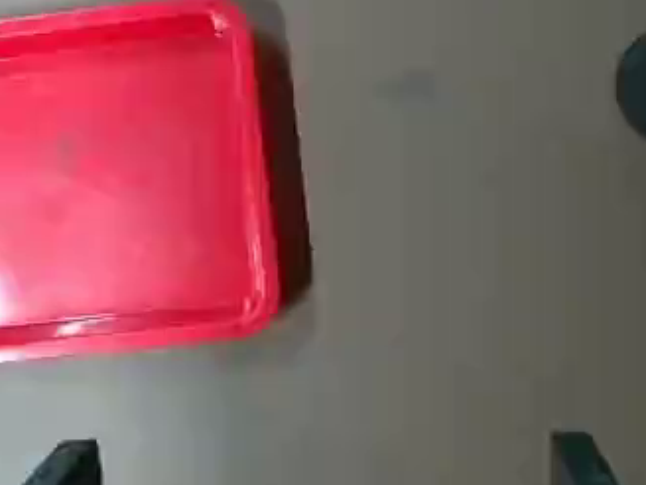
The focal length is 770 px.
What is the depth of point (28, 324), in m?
0.620
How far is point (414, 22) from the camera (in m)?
0.607
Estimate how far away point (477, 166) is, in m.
0.607
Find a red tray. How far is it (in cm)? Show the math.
Location: (54, 170)
Opposite edges: (38, 17), (74, 354)
Apparent size = sqrt((74 - 38)^2 + (354 - 17)^2) = 339 px
Real size: about 26.2 cm
Depth = focal length * real size / apparent size = 770 * 26.2 / 339 = 59.5 cm
